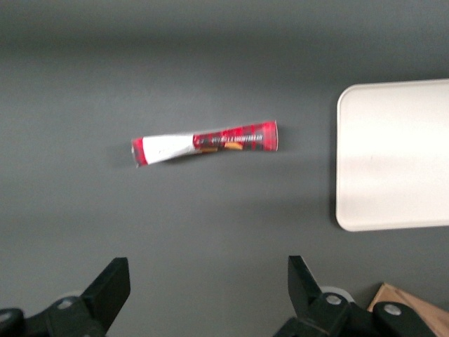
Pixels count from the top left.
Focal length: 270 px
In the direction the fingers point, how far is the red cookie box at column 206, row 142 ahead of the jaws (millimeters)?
232
